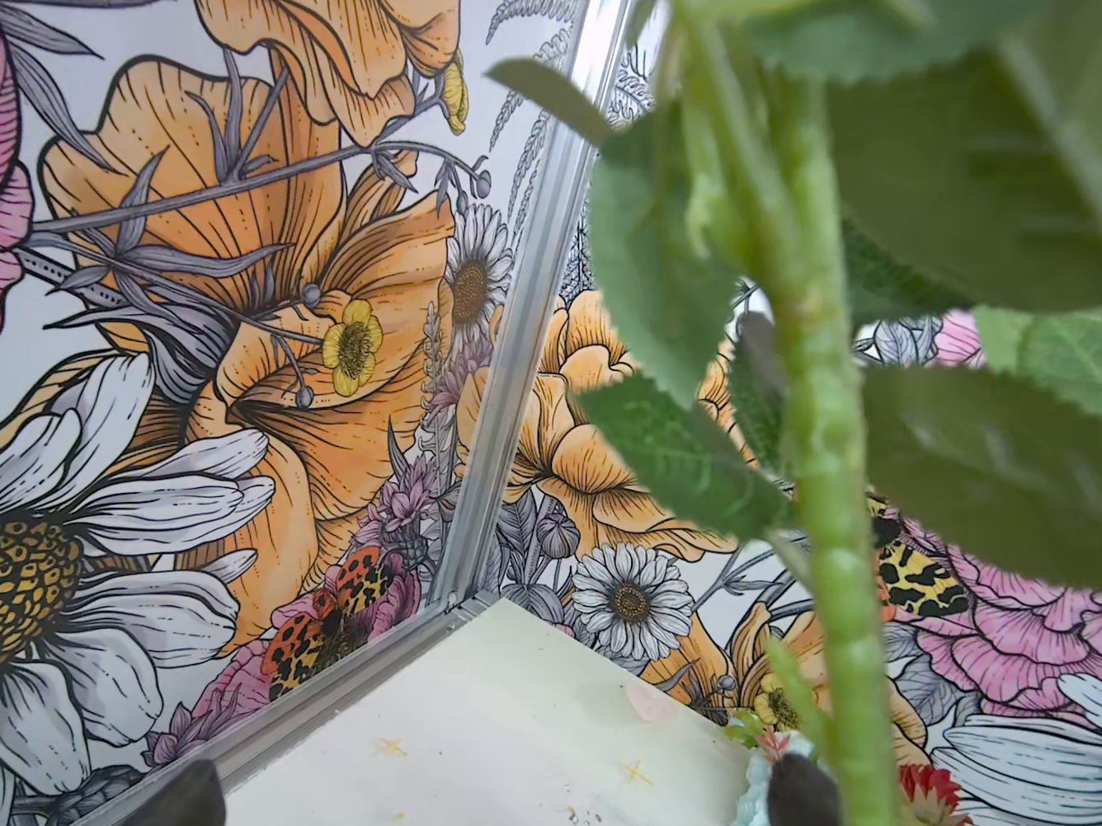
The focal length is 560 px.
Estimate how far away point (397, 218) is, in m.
0.387
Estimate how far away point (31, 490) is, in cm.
25.8
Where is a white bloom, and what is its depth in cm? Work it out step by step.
Position in the image: (632, 592)
Edges: (574, 608), (693, 612)
Apparent size = √((693 - 574)² + (612 - 608)²) = 119 px
True size ≈ 12.1 cm
Distance from the camera = focal length · true size / apparent size = 560 · 12.1 / 119 = 56.9 cm
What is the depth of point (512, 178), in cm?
48.3
